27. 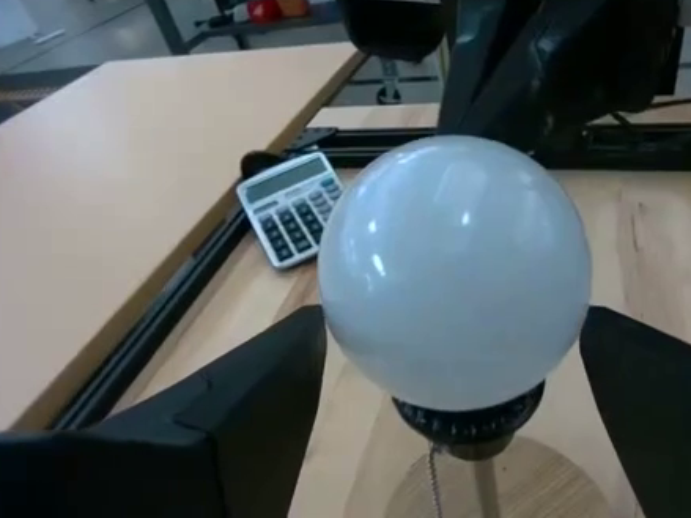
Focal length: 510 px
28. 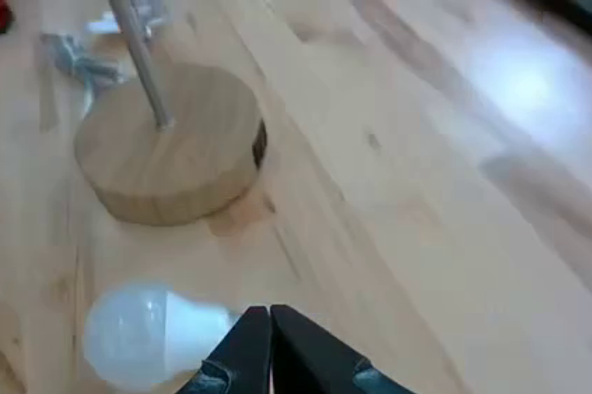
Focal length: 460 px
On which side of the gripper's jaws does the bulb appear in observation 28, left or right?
Left.
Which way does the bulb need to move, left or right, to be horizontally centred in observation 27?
Left.
